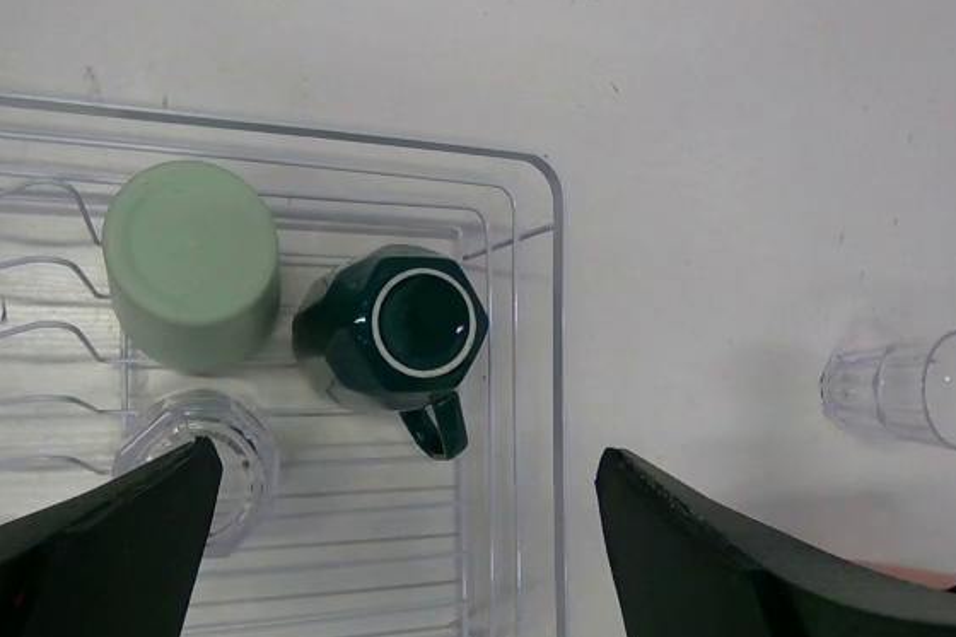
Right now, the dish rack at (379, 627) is 0.299 meters from the gripper tips.
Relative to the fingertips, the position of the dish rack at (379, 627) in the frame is lower.
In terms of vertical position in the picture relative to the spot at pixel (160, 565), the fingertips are further up.
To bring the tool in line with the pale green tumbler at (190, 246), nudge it left.
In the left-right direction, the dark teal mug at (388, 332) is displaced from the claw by 0.014 meters to the left.
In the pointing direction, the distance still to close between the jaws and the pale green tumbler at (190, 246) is 0.105 meters.
